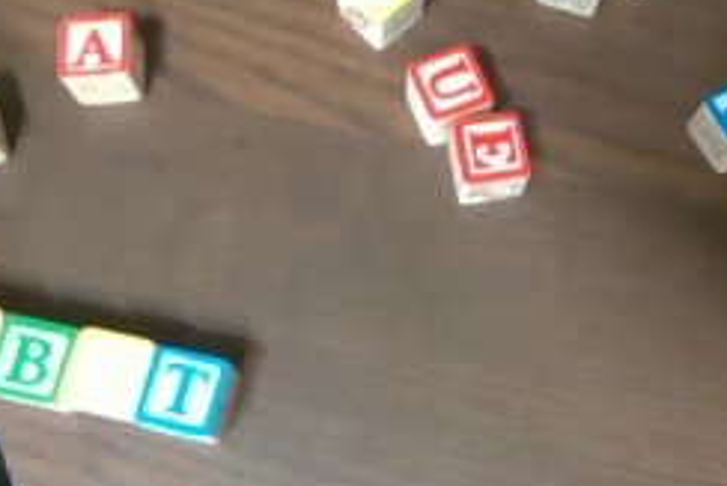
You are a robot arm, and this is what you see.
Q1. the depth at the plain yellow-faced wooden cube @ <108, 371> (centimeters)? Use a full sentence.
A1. The range from the camera to the plain yellow-faced wooden cube @ <108, 371> is 37.2 cm.

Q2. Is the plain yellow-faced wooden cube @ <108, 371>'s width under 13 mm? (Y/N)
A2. N

